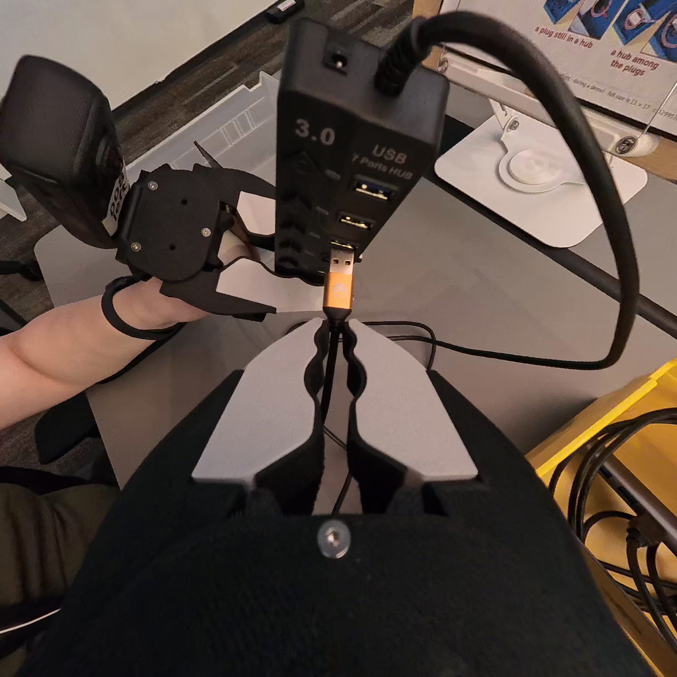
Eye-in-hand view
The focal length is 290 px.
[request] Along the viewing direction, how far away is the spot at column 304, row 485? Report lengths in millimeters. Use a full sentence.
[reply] From where the picture was taken, the spot at column 304, row 485 is about 76 millimetres away.
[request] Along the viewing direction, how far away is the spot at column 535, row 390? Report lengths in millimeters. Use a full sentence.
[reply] From where the picture was taken, the spot at column 535, row 390 is about 300 millimetres away.
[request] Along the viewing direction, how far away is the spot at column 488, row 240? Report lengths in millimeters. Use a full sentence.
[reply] From where the picture was taken, the spot at column 488, row 240 is about 373 millimetres away.
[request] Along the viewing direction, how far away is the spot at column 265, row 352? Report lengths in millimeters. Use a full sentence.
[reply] From where the picture was taken, the spot at column 265, row 352 is about 105 millimetres away.
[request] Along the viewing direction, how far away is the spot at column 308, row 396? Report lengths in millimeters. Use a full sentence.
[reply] From where the picture was taken, the spot at column 308, row 396 is about 85 millimetres away.
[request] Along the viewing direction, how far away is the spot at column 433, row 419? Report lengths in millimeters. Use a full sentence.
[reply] From where the picture was taken, the spot at column 433, row 419 is about 78 millimetres away.
